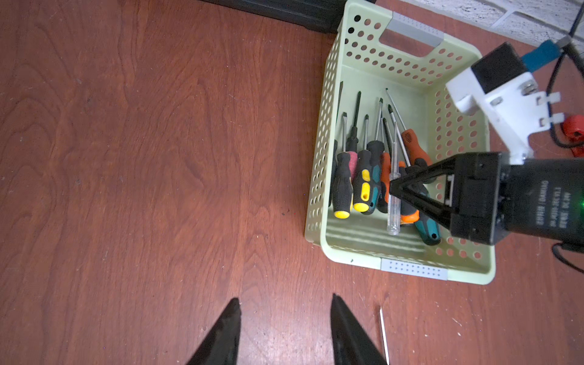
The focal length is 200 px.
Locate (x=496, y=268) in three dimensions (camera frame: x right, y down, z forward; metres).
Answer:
(0.339, 0.125, 0.332)

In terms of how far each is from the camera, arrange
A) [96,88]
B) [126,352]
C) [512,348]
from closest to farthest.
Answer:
[126,352], [96,88], [512,348]

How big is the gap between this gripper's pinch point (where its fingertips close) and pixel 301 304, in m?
0.186

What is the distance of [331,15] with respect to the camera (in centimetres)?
31.0

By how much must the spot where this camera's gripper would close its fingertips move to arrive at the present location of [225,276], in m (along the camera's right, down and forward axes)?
(-0.075, 0.052, 0.150)

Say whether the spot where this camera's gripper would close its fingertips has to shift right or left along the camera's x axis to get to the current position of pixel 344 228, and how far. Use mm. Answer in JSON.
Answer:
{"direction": "right", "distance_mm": 78}

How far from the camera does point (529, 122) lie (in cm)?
16.0

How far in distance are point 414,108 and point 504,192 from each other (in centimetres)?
23.7

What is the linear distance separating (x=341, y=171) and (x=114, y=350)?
12.09 inches

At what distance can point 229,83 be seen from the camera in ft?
0.957

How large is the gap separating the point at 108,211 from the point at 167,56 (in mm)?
202

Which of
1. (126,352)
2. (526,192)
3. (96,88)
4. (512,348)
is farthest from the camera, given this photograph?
(512,348)

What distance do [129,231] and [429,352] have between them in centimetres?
41.3

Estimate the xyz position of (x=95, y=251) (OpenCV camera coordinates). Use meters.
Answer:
(-0.210, 0.067, 0.222)

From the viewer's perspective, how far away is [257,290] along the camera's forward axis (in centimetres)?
25.0

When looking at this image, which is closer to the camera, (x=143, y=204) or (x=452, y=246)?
(x=143, y=204)

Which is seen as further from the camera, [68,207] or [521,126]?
[68,207]

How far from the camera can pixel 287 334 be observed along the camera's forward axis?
0.813 ft

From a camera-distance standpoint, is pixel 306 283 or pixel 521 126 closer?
pixel 521 126

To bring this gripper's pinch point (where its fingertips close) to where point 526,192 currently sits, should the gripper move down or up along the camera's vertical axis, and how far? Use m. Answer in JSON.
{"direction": "up", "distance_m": 0.046}

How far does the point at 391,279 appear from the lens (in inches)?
11.33

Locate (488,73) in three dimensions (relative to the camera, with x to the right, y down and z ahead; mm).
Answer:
(179, -94, 183)

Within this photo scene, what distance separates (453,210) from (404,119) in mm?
217

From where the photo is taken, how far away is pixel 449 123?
317 mm

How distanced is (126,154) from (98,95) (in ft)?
0.262

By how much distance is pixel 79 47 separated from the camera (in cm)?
25.7

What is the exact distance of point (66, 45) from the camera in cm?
25.4
